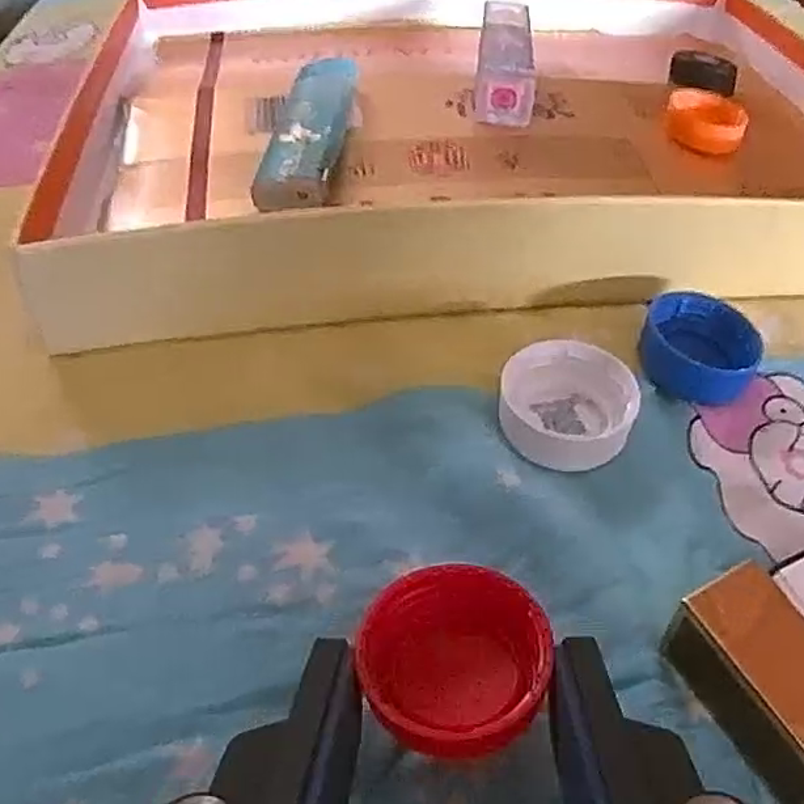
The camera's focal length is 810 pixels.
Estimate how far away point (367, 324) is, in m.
0.197
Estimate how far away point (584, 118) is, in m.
0.277
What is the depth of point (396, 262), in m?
0.186
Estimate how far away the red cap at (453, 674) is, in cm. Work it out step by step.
Physical size ≈ 3.1 cm
Opposite edges: (453, 563), (453, 761)
Apparent size = 761 − 563 = 198 px
Depth = focal length × physical size / apparent size = 810 × 3.1 / 198 = 12.7 cm
